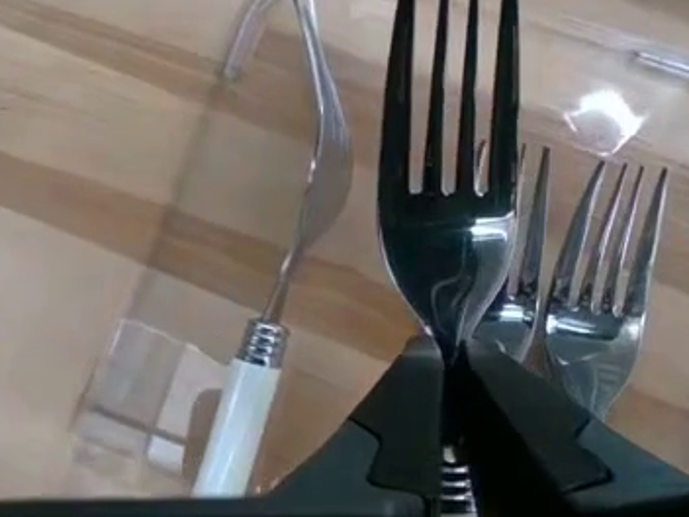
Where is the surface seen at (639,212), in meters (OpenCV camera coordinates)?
(0.072, -0.011, 0.150)

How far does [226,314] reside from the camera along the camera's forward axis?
157mm

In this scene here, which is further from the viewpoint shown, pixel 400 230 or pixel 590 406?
pixel 590 406

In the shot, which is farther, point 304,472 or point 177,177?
point 177,177

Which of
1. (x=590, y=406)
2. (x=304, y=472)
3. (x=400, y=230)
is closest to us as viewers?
(x=304, y=472)

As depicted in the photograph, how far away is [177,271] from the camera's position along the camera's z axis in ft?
0.52

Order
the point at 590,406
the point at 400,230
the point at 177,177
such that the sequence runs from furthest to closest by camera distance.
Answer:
the point at 177,177 → the point at 590,406 → the point at 400,230

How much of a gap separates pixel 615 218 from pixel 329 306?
0.07m

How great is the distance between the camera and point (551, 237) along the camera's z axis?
0.15 metres

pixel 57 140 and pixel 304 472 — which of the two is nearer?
pixel 304 472

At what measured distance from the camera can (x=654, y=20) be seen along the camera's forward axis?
0.16 meters

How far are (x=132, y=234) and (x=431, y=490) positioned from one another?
4.78 inches

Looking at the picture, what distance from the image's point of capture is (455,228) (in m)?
0.12

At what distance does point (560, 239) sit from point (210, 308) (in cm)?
8.6

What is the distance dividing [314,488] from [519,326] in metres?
0.10

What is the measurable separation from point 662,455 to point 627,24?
109mm

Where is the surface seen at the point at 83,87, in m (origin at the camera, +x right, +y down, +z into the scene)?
(-0.067, -0.044, 0.168)

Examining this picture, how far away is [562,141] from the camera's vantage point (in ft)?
0.50

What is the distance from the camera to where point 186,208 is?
6.36 inches

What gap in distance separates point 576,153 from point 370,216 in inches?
2.09

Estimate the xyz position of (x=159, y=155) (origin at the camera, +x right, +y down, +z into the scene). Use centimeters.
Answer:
(-4.6, -2.6, 16.4)

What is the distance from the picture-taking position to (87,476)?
0.15 meters

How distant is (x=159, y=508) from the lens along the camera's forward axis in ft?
0.12
